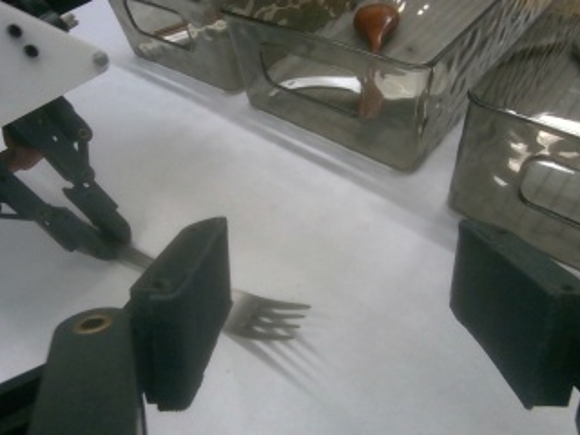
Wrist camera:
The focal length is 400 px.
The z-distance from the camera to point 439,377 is 173 millimeters.
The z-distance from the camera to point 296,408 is 174 millimeters.
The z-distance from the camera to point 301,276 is 215 millimeters.
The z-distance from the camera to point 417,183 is 243 millimeters.
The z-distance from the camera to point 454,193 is 217 millimeters.
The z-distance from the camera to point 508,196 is 190 millimeters.
